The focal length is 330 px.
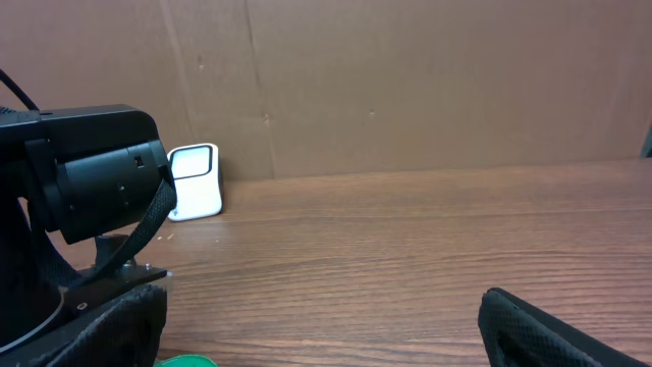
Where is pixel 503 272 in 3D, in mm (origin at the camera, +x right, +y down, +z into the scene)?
(196, 98, 357)

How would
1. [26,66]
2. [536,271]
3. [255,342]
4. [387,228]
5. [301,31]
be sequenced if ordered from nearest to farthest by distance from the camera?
[255,342], [536,271], [387,228], [301,31], [26,66]

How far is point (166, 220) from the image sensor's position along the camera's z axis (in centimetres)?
53.7

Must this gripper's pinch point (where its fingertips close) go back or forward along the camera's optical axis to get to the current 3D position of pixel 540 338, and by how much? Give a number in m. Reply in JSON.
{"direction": "back", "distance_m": 0.026}

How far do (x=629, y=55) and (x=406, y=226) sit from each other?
0.445 meters

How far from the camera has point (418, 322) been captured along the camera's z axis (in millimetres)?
309

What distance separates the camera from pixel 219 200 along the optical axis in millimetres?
525

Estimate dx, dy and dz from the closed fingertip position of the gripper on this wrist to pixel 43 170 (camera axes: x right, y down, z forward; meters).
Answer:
(-0.128, -0.040, 0.055)

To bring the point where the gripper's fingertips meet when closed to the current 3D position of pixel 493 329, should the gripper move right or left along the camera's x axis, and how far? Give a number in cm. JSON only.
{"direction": "right", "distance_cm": 4.5}

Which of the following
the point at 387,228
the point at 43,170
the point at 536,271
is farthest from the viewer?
the point at 387,228

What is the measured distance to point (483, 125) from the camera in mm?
576

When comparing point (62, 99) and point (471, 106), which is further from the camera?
point (62, 99)

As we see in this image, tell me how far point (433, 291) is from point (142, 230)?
281 millimetres

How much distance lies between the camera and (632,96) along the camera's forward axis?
53.3 centimetres

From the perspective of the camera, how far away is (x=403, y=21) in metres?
0.517

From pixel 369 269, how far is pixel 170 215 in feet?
1.068

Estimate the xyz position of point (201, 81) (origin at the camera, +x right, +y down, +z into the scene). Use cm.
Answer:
(-21.8, -18.1, 58.8)

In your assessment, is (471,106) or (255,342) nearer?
(255,342)

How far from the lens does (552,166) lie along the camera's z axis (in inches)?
22.88

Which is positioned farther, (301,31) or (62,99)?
(62,99)

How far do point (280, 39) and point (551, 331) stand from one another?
1.838 ft

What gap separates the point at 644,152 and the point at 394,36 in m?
0.482

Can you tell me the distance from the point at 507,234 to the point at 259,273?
1.032ft

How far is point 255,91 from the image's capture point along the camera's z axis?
587 millimetres

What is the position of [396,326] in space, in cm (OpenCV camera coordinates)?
(6.9, 13.5, 30.8)

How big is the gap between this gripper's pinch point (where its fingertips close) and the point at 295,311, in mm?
262

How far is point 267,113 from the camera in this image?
603 mm
